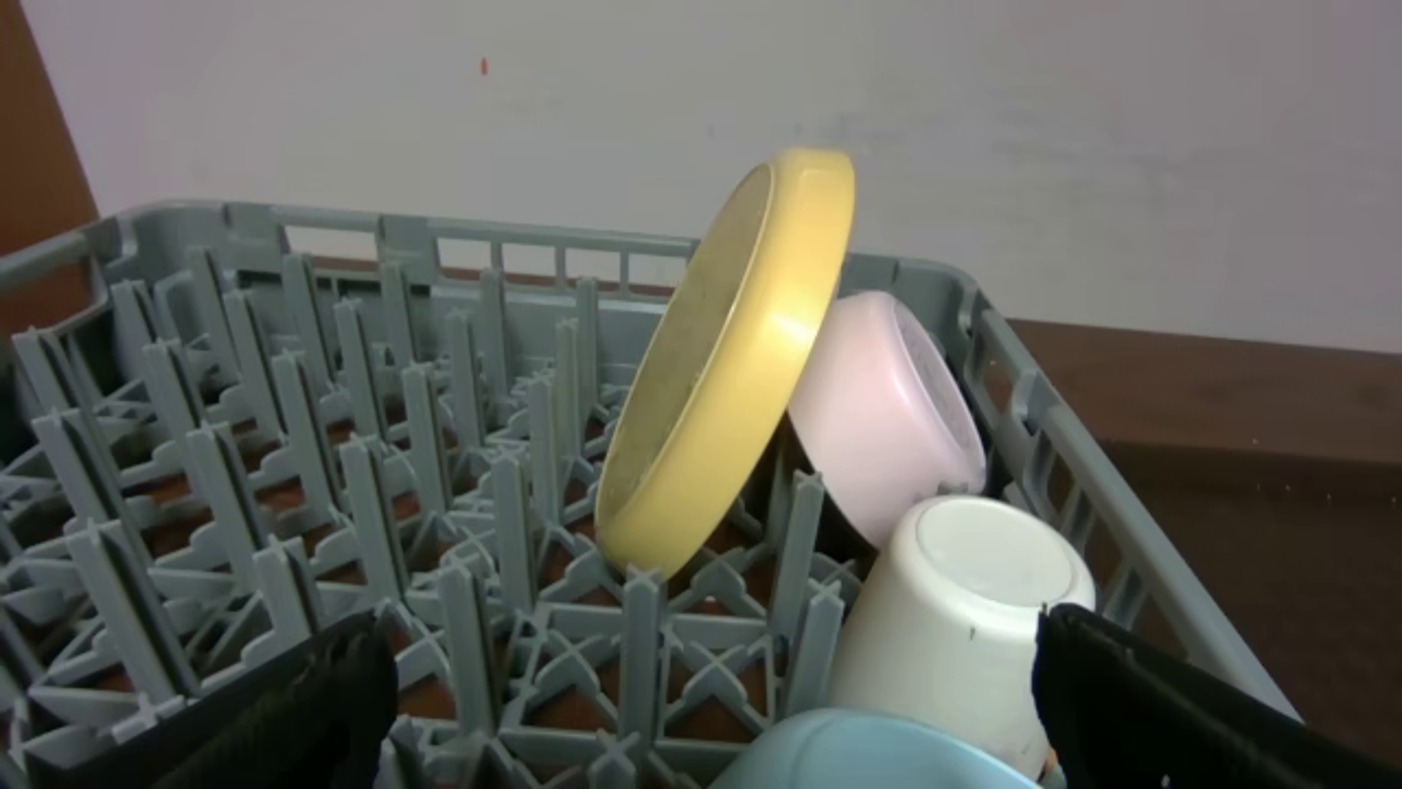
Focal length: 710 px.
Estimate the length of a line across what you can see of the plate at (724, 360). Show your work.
Real span ≈ 15.1 cm
Opposite edges: (630, 566), (820, 149)
Span in pixels = √((820 - 630)² + (566 - 149)²) = 458 px
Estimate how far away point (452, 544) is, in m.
0.328
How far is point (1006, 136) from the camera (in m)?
0.550
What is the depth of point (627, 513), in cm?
23.3
